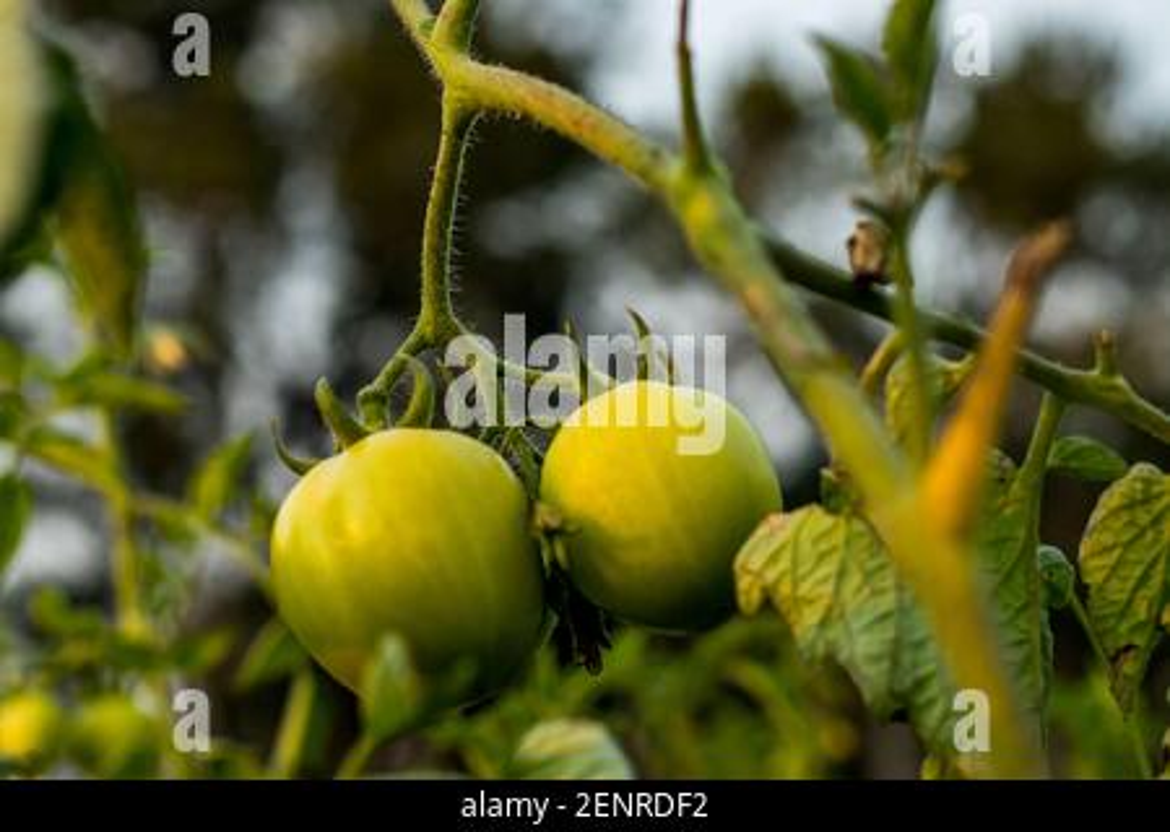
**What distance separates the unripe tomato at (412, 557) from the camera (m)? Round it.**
0.69 m

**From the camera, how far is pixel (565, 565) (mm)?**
705 mm

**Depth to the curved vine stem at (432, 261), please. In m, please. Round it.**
0.71 m

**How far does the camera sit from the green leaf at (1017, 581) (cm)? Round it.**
69 cm

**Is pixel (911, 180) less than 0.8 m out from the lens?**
yes

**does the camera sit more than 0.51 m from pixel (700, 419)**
yes

